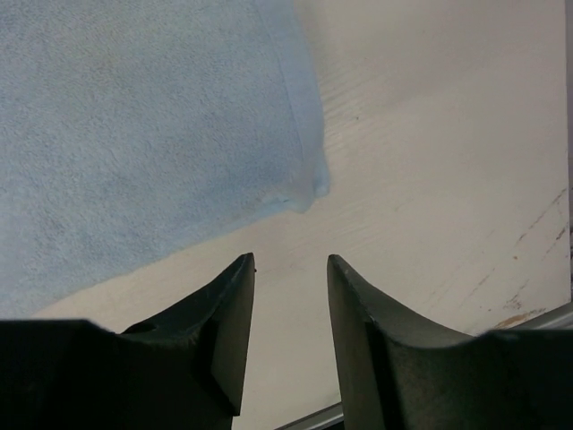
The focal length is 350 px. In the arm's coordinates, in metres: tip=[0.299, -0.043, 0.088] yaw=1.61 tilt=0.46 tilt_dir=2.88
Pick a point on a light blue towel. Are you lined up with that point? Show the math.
Light blue towel: at (162, 120)
Spot straight below the gripper: (272, 194)
Error right in the image ≈ -0.059 m
Error up in the image ≈ 0.048 m
Image right, in the arm's axes = (cos(yaw), sin(yaw)) = (cos(1.61), sin(1.61)) = (-0.039, 0.999)
Image up, in the arm's axes = (-sin(yaw), cos(yaw)) = (-0.999, -0.039)
Move = error right * image right + error up * image up = -0.059 * (-0.039, 0.999) + 0.048 * (-0.999, -0.039) = (-0.046, -0.061) m
New position = tip + move = (0.299, -0.043) + (-0.046, -0.061) = (0.253, -0.104) m
Distance to move = sqrt((-0.046)^2 + (-0.061)^2) = 0.076 m
Lined up (within 0.02 m)? 0.076 >= 0.02, so no
